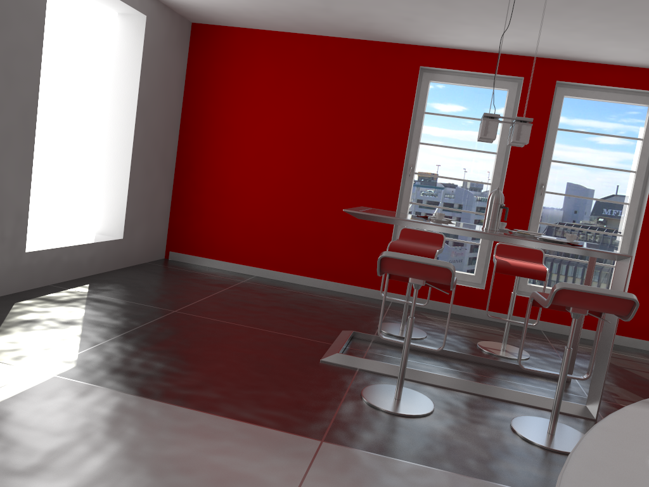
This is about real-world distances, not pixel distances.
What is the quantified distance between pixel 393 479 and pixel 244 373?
1216mm

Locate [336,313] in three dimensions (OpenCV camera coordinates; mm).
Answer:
(104, 623, 5003)

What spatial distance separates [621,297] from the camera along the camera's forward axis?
267 centimetres

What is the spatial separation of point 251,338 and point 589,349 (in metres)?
3.16

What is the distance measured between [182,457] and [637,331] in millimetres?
4763

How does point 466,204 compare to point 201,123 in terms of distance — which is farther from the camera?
point 201,123

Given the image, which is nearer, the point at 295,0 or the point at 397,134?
the point at 295,0

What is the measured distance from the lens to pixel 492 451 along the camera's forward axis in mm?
2725

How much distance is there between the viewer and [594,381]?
11.1 feet

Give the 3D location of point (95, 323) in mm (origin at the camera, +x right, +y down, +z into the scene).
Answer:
(-1529, 531, 3752)

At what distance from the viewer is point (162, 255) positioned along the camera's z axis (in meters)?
6.32

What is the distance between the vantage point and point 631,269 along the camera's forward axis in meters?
5.38

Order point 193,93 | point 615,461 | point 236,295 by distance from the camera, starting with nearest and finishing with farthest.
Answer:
point 615,461
point 236,295
point 193,93

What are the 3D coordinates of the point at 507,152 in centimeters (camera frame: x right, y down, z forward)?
(184, -91, 563)

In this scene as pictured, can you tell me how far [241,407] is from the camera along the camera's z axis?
279cm

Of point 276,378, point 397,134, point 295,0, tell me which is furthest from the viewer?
point 397,134

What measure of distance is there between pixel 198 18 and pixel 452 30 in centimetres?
266

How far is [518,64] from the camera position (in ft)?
17.8

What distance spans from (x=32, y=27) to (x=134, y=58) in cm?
142

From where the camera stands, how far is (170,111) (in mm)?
5936

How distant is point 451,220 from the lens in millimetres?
3967

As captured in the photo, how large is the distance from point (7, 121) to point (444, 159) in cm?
390

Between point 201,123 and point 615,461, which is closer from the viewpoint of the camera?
point 615,461
